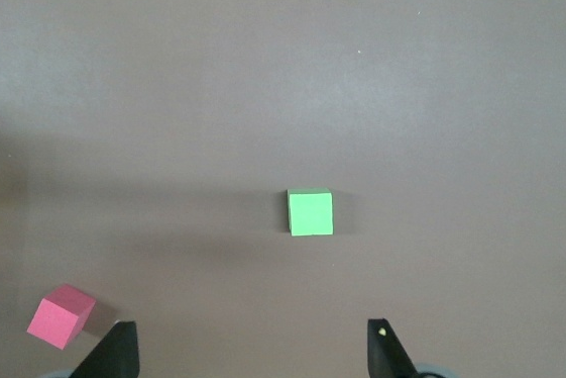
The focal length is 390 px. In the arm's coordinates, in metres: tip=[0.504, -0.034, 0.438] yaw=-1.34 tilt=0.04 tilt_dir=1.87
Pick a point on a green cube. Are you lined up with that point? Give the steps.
Green cube: at (310, 205)
Spot straight below the gripper: (280, 187)
Gap right in the picture ≈ 0.043 m
Gap up in the picture ≈ -0.018 m
Picture right, in the arm's axes = (cos(yaw), sin(yaw)) = (cos(-1.34), sin(-1.34)) = (0.229, -0.973)
Picture up, in the arm's axes = (-sin(yaw), cos(yaw)) = (0.973, 0.229)
Move = gap right · picture right + gap up · picture up = 0.043 · (0.229, -0.973) + (-0.018) · (0.973, 0.229) = (-0.008, -0.046) m
Goal = tip + move = (0.504, -0.034) + (-0.008, -0.046) = (0.496, -0.080) m
Length of the move = √((-0.008)² + (-0.046)²) = 0.047 m
Lined up (within 0.02 m)? 0.047 ≥ 0.02, so no
